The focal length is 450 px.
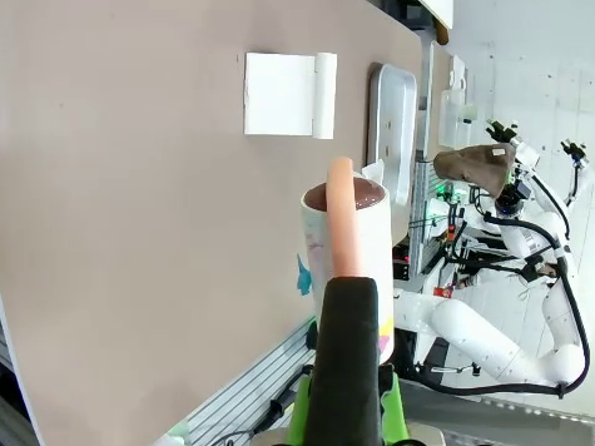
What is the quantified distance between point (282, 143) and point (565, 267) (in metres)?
0.919

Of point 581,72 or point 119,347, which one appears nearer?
point 119,347

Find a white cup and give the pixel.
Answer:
(371, 243)

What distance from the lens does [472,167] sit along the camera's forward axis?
1.068 m

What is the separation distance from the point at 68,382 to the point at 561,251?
4.040 ft

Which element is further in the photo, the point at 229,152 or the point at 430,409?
the point at 430,409

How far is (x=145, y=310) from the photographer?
0.451 meters

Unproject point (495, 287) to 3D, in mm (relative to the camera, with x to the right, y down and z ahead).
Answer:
(1684, 532, 3599)

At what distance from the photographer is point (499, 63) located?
335.8 cm

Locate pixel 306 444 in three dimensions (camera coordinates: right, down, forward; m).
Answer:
(0.002, 0.051, 0.098)

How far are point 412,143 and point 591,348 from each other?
3499 millimetres

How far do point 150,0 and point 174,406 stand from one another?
1.477 feet

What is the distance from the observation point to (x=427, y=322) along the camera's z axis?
1.181 metres

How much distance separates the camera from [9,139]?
29.3 centimetres

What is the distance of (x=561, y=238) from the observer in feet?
3.781

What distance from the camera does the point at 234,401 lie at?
0.877 m

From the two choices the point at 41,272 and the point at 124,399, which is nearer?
the point at 41,272

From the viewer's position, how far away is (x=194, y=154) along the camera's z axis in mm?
487
